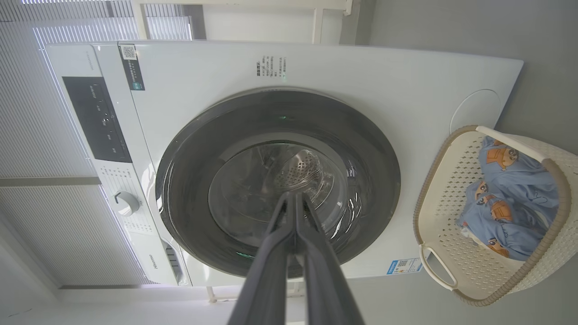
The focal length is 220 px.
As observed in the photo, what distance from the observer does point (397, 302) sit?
865 millimetres

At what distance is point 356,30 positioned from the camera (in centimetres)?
103.9

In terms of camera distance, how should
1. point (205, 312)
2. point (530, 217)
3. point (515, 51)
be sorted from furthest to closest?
point (205, 312) > point (515, 51) > point (530, 217)

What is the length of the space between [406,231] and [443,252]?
0.334 ft

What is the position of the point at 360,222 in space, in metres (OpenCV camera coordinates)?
(0.165, 0.097, 0.507)

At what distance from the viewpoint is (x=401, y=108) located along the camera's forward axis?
0.409 metres

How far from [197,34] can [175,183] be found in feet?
3.605

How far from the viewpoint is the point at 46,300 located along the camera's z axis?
203.0 cm

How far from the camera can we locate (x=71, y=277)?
7.235 ft

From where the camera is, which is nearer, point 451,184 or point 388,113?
point 388,113

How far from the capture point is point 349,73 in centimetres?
37.0

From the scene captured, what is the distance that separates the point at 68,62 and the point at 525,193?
759 mm

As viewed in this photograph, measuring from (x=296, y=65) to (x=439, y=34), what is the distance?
550mm

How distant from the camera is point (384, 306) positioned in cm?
96.3

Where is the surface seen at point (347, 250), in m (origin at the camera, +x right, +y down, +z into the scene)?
(0.148, 0.177, 0.553)

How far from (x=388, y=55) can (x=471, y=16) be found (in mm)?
379

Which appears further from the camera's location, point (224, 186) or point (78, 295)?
point (78, 295)

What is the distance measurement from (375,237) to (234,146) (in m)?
0.387

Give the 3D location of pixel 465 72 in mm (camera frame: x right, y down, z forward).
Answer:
(316, -192, 385)

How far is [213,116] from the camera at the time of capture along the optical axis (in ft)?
1.093

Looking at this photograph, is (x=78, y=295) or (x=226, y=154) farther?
(x=78, y=295)

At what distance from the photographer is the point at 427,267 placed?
0.470 m

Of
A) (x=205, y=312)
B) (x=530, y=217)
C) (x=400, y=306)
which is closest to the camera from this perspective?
(x=530, y=217)
